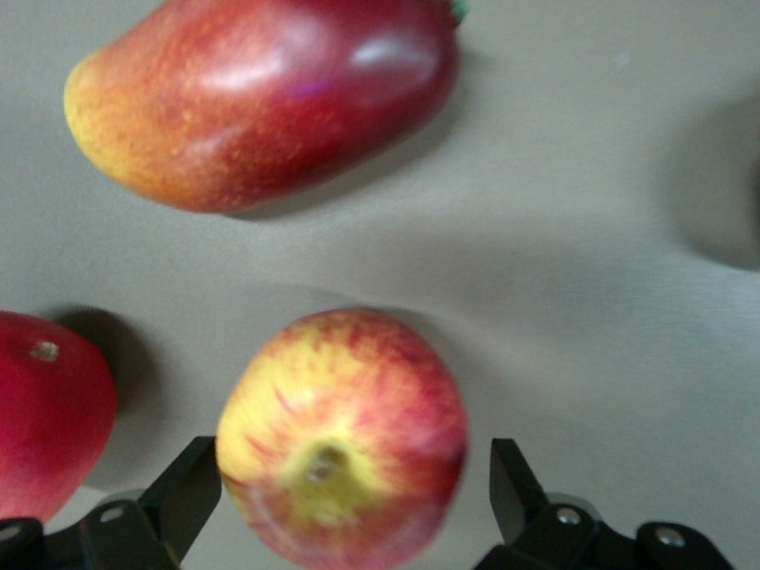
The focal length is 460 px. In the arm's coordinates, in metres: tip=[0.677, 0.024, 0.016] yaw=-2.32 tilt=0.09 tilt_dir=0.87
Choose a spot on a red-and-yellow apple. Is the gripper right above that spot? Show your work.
Red-and-yellow apple: at (344, 450)
Where the gripper would land: (354, 464)
Offset right in the image ~ 0.005 m (as if seen from straight overhead; perspective puts the point's pixel left of the landing spot)
Offset up in the image ~ 0.025 m
Image right, in the arm's axes = (cos(yaw), sin(yaw)) = (cos(-2.32), sin(-2.32)) = (-0.681, -0.732)
Image up, in the arm's axes = (-sin(yaw), cos(yaw)) = (0.732, -0.681)
Move = offset right * image right + offset up * image up = 0.005 * (-0.681, -0.732) + 0.025 * (0.732, -0.681) = (0.015, -0.021) m
New position = tip + move = (0.677, 0.024) + (0.015, -0.021) = (0.692, 0.003) m
Distance to move = sqrt(0.015**2 + (-0.021)**2) = 0.026 m
Lined up (within 0.02 m)? 0.026 >= 0.02, so no
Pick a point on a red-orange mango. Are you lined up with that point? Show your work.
Red-orange mango: at (261, 96)
Where the gripper would land: (354, 464)
Offset right in the image ~ -0.016 m
Offset up in the image ~ 0.117 m
Image right, in the arm's axes = (cos(yaw), sin(yaw)) = (cos(-2.32), sin(-2.32)) = (-0.681, -0.732)
Image up, in the arm's axes = (-sin(yaw), cos(yaw)) = (0.732, -0.681)
Move = offset right * image right + offset up * image up = -0.016 * (-0.681, -0.732) + 0.117 * (0.732, -0.681) = (0.097, -0.068) m
New position = tip + move = (0.677, 0.024) + (0.097, -0.068) = (0.774, -0.044) m
Distance to move = sqrt(0.097**2 + (-0.068)**2) = 0.118 m
Lined up (within 0.02 m)? 0.118 >= 0.02, so no
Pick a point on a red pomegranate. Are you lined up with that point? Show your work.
Red pomegranate: at (49, 415)
Where the gripper would land: (354, 464)
Offset right in the image ~ -0.090 m
Offset up in the image ~ 0.028 m
Image right, in the arm's axes = (cos(yaw), sin(yaw)) = (cos(-2.32), sin(-2.32)) = (-0.681, -0.732)
Image up, in the arm's axes = (-sin(yaw), cos(yaw)) = (0.732, -0.681)
Move = offset right * image right + offset up * image up = -0.090 * (-0.681, -0.732) + 0.028 * (0.732, -0.681) = (0.082, 0.047) m
New position = tip + move = (0.677, 0.024) + (0.082, 0.047) = (0.759, 0.071) m
Distance to move = sqrt(0.082**2 + 0.047**2) = 0.095 m
Lined up (within 0.02 m)? 0.095 >= 0.02, so no
